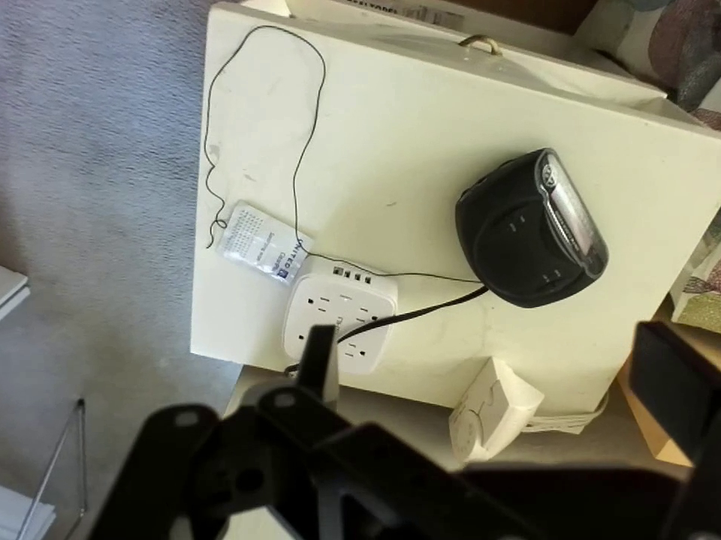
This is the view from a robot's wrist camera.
Along the camera's viewing axis, the black clock at 526,232 is 17.9 inches out.
In this image, the depth of pixel 536,364 is roughly 23.3 inches.
Pixel 342,400 is at a depth of 24.5 inches.
